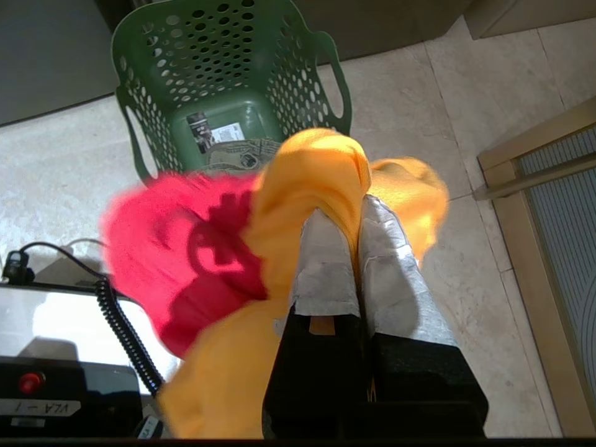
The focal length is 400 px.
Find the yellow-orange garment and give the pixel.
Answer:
[315,167]

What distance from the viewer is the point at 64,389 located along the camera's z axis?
57.4 cm

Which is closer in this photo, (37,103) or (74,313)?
(74,313)

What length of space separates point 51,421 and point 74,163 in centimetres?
48.9

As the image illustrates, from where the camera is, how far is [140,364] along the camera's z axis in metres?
0.57

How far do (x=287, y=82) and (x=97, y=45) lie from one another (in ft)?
1.07

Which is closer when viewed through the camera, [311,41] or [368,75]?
[311,41]

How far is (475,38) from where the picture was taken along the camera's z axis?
99.0 centimetres

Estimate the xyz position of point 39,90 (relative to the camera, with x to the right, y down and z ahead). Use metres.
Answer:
(-0.468, -0.241, 0.746)

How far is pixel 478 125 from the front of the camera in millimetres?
966

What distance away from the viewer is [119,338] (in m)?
0.57

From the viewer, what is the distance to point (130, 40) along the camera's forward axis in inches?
23.22

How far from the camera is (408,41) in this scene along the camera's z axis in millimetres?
931

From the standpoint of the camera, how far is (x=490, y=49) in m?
1.00

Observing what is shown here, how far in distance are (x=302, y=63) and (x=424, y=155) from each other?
0.42 meters

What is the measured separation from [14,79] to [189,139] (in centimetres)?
30.6

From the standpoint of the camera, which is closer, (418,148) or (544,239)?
(544,239)

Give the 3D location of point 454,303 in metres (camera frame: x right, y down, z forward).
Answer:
(0.361, 0.184, 0.907)
